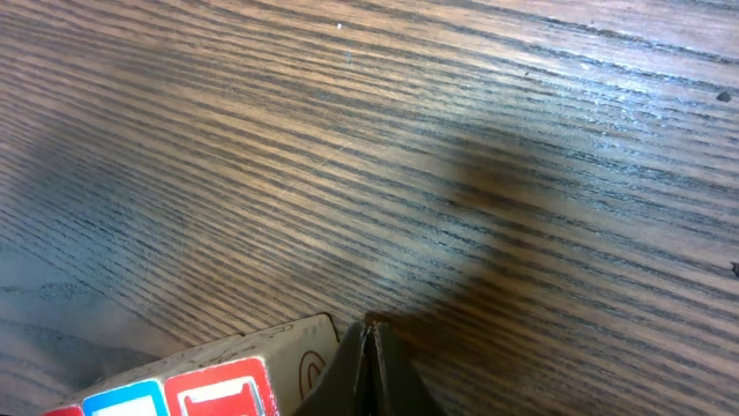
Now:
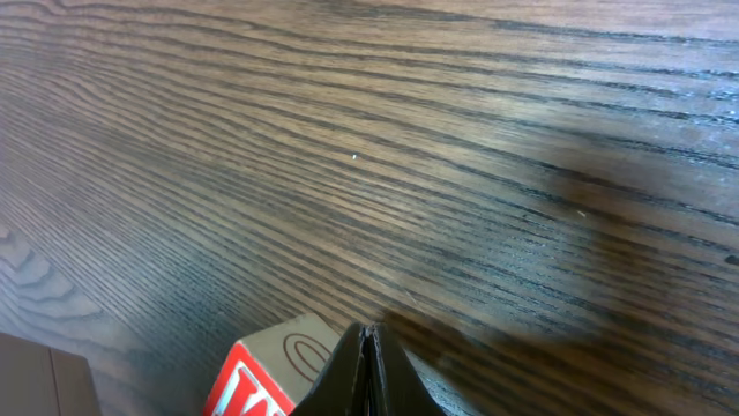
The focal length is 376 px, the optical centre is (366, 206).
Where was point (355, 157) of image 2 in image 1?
[339, 26]
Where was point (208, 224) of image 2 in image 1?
[151, 121]
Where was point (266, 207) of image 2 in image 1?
[228, 93]
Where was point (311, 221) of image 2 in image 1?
[285, 102]
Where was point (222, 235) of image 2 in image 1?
[170, 131]
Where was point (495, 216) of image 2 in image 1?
[497, 77]
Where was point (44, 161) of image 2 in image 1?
out of view
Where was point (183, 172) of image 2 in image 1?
[116, 62]
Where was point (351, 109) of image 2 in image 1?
out of view
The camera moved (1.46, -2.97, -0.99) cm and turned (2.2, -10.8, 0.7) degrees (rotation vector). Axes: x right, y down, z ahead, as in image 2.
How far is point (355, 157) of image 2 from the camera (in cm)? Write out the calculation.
In image 1: (339, 26)
Lens distortion: small
Corrected for the turn = (339, 26) rotated by (-2.2, 10.8, -0.7) degrees = (408, 43)
Shift in y = 43 − 157 = -114 px
Pixels from centre = 43 − 206 = -163 px
Depth = (focal length × move down − pixels from centre × move ahead) / shift = (376 × (-2.97) − (-163) × (-0.99)) / (-114) = (-1116.72 − 161.37) / (-114) = -1278.09 / (-114) = 11.2 cm
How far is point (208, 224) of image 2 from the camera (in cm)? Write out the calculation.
In image 1: (151, 121)
Lens distortion: small
Corrected for the turn = (151, 121) rotated by (-2.2, 10.8, -0.7) degrees = (237, 144)
Shift in y = 144 − 224 = -80 px
Pixels from centre = 144 − 206 = -62 px
Depth = (focal length × move down − pixels from centre × move ahead) / shift = (376 × (-2.97) − (-62) × (-0.99)) / (-80) = (-1116.72 − 61.38) / (-80) = -1178.1 / (-80) = 14.7 cm
